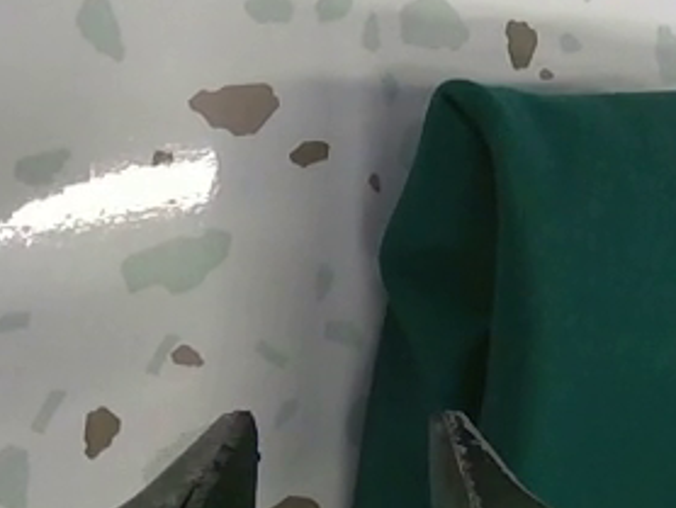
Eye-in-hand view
Q1. Please tell me whether the point at x=76, y=137 or the point at x=198, y=382 is farther from the camera.
A) the point at x=198, y=382
B) the point at x=76, y=137
A1. A

Q2. Check whether the distance from the camera to the point at x=15, y=47 is below 100 millimeters.
A) No
B) Yes
A2. A

Q3. In this picture, how far from the camera is the point at x=130, y=122?
A) 60 millimeters
B) 110 millimeters
C) 199 millimeters
D) 33 millimeters
A3. C

Q4. What distance separates the point at x=142, y=224 from the point at x=599, y=341?
A) 37 millimeters
B) 61 millimeters
C) 101 millimeters
A4. C

Q5. Estimate the distance that separates the point at x=130, y=122 and the point at x=443, y=438.
A) 12 millimeters
B) 51 millimeters
C) 106 millimeters
D) 24 millimeters
A5. C

Q6. Who is nearer to the camera, the point at x=599, y=341 or the point at x=443, y=438?
A) the point at x=443, y=438
B) the point at x=599, y=341
A6. A

